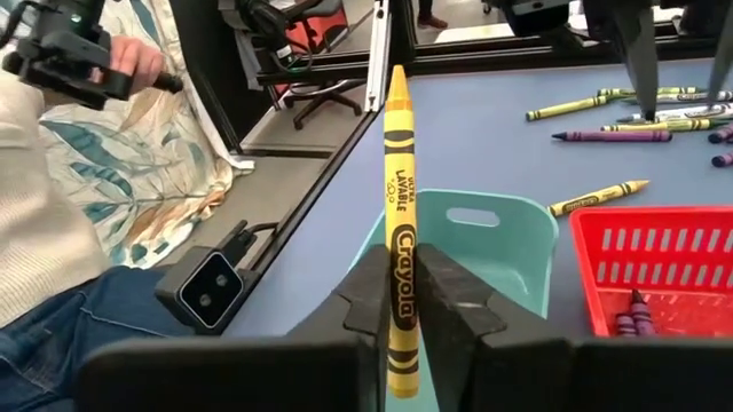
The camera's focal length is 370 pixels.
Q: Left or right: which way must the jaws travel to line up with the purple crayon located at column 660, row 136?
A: Looks like right.
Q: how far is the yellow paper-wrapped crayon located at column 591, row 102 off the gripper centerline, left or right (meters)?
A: 0.219m right, roughly.
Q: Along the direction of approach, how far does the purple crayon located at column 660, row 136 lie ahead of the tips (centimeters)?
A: Roughly 22.2cm ahead of the tips.
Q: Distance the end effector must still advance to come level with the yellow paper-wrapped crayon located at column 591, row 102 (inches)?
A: Roughly 11.7in.
